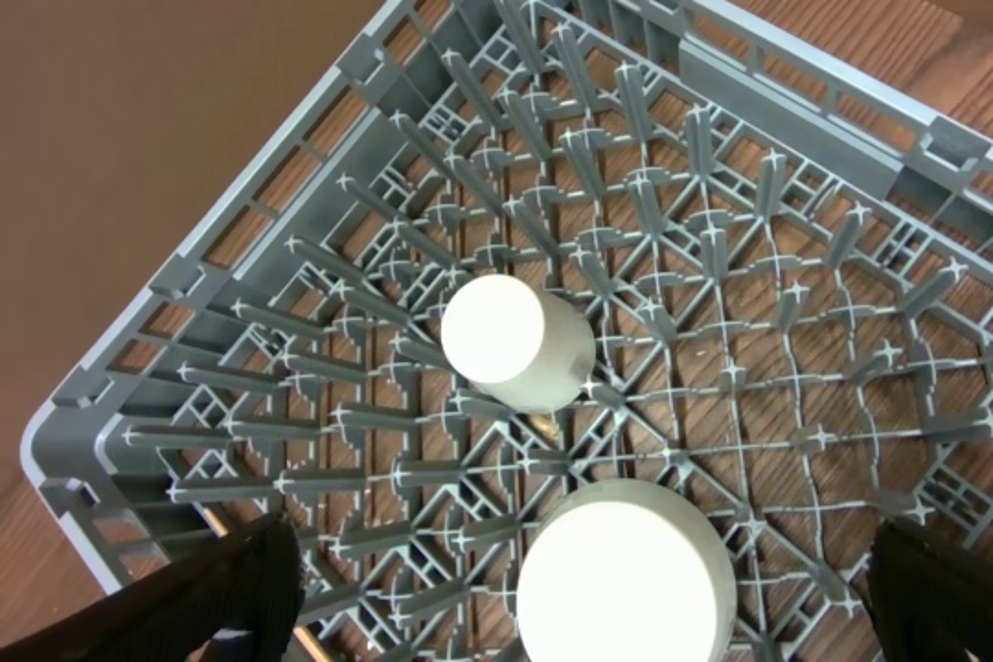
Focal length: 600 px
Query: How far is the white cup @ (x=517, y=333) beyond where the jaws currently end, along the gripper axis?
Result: 20.4 centimeters ahead.
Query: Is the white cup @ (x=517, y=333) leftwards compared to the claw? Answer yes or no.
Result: Yes.
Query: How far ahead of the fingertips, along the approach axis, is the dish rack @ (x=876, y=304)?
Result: Roughly 27.3 centimeters ahead of the tips.
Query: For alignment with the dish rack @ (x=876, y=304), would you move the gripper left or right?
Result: Pretty sure it's right.
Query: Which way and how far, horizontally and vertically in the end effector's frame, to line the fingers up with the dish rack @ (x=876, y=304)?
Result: To line the gripper up with the dish rack @ (x=876, y=304) in its own frame, it should move 18.1 centimeters right and 6.9 centimeters down.
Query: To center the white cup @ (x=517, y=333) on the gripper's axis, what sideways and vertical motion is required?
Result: It's 3.5 centimeters left and 5.7 centimeters down in the gripper's frame.
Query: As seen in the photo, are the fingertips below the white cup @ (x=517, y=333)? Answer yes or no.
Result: Yes.
